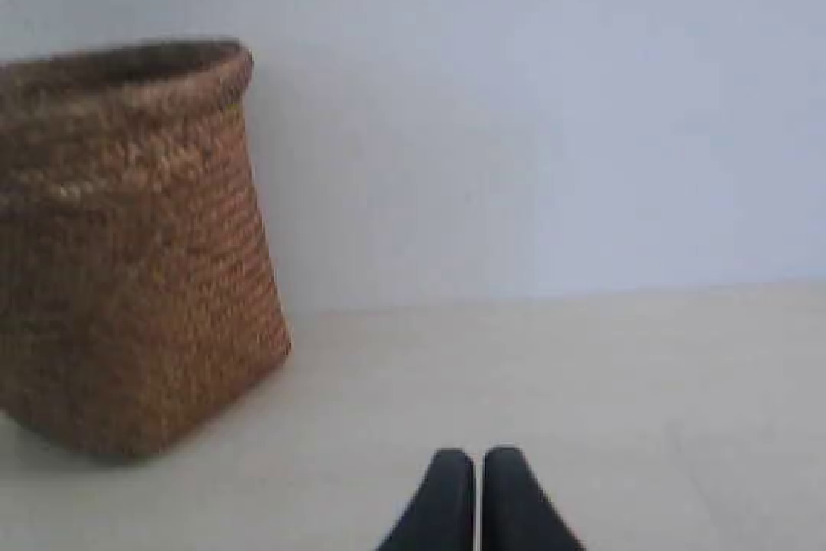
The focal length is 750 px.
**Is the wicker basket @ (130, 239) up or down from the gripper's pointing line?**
Down.

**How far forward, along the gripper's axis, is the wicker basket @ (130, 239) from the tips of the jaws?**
33.0 cm.

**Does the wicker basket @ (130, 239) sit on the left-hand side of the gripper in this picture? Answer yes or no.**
Yes.

